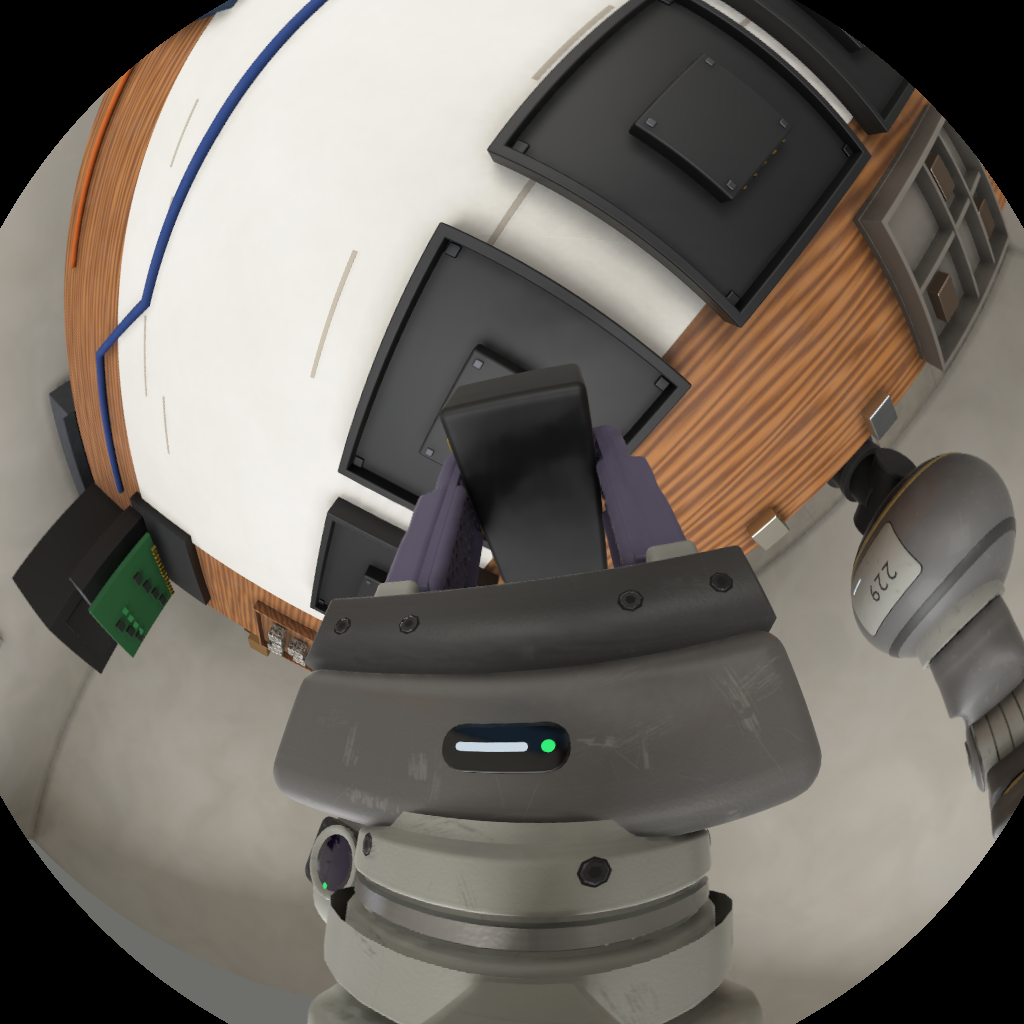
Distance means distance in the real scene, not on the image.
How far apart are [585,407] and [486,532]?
0.065 m

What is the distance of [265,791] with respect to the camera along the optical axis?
3.725ft

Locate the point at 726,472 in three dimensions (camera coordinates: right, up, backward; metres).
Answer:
(0.253, 0.047, -0.361)

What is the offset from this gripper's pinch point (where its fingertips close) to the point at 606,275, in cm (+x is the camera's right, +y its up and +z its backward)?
(7.1, 18.2, -9.5)

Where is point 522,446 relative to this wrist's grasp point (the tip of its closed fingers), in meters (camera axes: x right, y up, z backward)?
(-0.007, 0.002, 0.034)

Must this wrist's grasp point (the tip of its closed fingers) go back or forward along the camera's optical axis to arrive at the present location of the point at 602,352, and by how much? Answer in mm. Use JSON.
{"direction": "forward", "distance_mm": 124}

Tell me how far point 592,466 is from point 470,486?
45mm

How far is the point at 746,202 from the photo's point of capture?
0.539 feet

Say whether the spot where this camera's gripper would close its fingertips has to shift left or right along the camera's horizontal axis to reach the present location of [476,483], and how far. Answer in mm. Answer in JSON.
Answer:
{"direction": "left", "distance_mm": 23}

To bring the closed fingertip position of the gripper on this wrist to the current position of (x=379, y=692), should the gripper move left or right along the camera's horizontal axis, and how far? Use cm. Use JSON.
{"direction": "left", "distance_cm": 3.4}

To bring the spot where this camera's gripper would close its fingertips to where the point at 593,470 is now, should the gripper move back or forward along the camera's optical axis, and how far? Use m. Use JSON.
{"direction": "back", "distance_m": 0.031}

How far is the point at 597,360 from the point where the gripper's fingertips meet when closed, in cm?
18.3

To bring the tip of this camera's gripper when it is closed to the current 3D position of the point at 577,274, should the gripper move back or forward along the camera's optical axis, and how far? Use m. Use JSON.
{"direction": "forward", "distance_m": 0.098}

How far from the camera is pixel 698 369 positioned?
29.4 centimetres

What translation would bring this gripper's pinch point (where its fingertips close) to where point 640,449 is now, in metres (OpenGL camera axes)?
(0.128, 0.047, -0.206)

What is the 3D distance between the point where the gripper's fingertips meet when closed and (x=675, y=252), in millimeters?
218

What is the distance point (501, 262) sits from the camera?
22.2cm

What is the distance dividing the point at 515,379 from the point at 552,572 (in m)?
0.084

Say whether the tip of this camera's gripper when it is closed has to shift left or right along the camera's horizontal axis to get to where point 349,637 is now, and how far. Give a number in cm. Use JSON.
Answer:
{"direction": "left", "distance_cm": 4.5}

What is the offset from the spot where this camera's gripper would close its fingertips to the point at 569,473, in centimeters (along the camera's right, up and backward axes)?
(1.0, -0.6, 2.9)
